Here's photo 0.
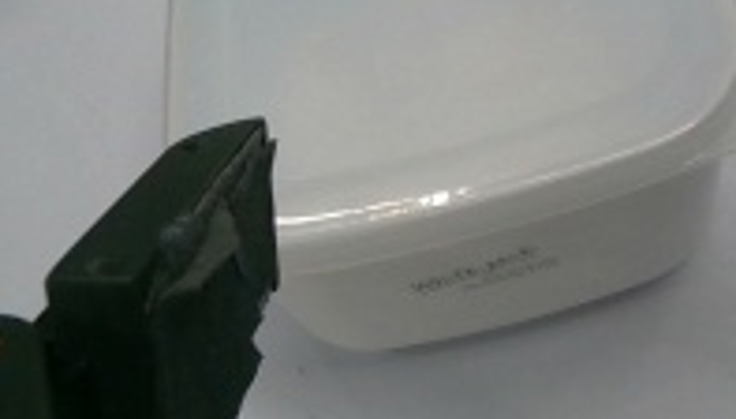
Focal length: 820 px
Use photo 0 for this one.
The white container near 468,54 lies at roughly 15 cm from the camera.
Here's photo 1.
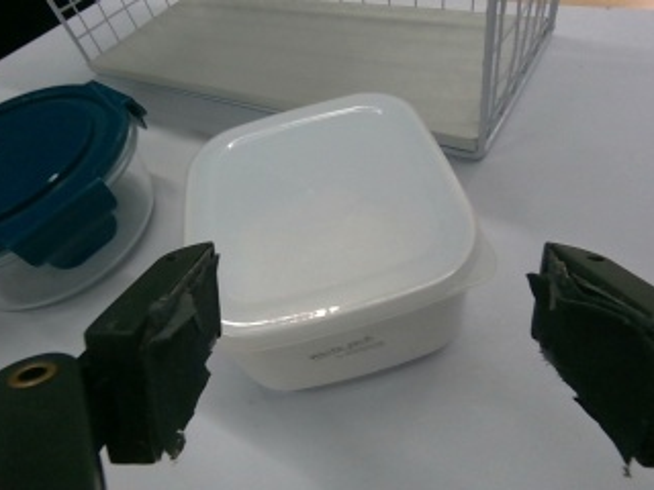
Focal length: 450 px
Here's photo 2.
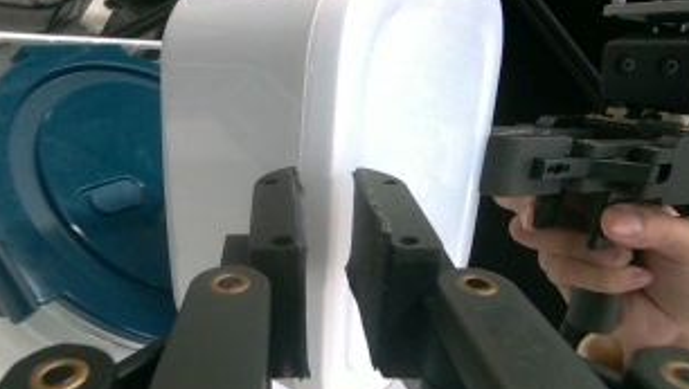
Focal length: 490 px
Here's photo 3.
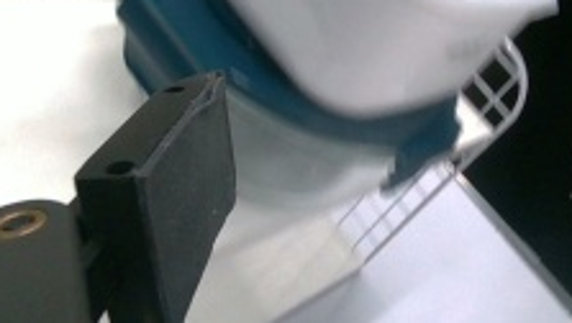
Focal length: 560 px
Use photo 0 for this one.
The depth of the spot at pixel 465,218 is 14 cm.
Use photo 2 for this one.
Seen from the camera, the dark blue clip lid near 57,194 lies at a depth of 16 cm.
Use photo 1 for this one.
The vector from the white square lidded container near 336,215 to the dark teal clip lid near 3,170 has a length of 19 cm.
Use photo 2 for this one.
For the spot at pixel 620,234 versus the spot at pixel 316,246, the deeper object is the spot at pixel 620,234.
